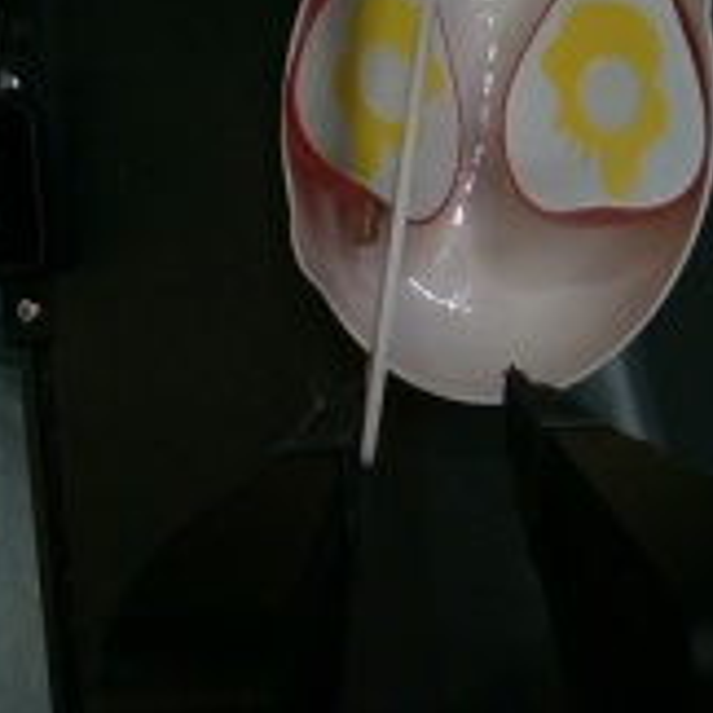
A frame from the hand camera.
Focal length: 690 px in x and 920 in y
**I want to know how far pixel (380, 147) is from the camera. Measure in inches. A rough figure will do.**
7 inches

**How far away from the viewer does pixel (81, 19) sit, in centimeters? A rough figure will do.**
24 centimeters

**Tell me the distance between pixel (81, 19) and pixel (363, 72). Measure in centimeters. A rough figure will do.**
11 centimeters

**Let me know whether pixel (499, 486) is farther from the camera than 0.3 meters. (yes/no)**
no

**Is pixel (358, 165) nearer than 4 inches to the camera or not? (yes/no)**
no

